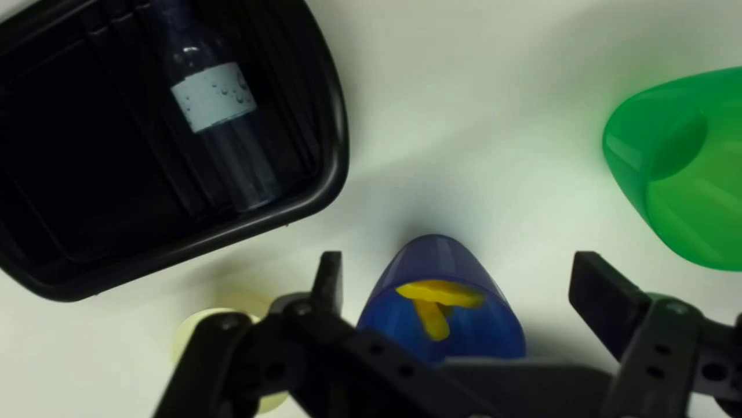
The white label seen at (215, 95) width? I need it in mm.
36mm
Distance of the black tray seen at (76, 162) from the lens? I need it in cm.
27.2cm
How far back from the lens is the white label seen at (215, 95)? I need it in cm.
21.1cm
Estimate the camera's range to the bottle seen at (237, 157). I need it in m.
0.230m
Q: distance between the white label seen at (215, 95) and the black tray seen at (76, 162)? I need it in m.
0.130m
